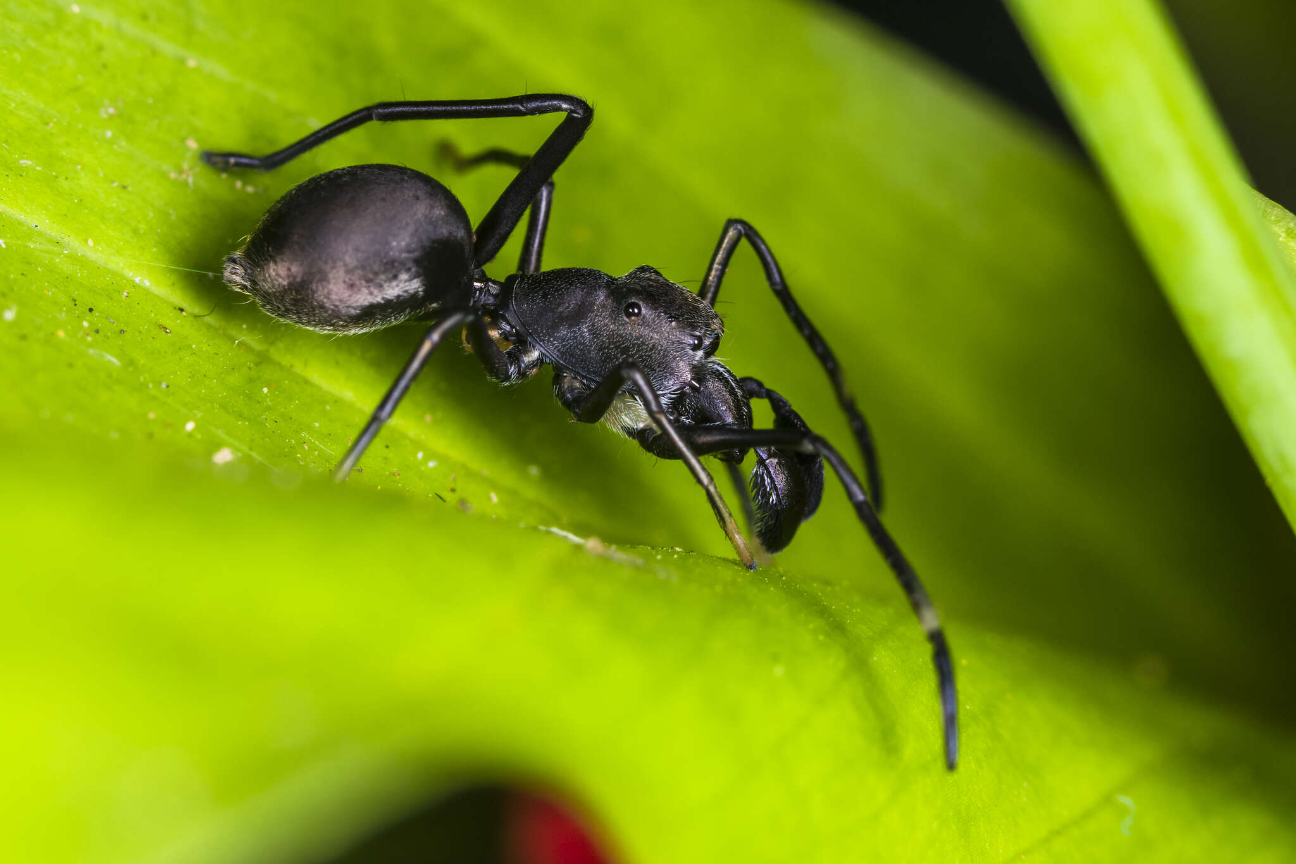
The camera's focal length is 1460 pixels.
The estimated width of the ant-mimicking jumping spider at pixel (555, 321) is 0.005 m.
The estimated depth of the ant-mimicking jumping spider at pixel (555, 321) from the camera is 0.019 m.
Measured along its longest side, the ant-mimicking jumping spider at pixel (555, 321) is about 0.011 m.
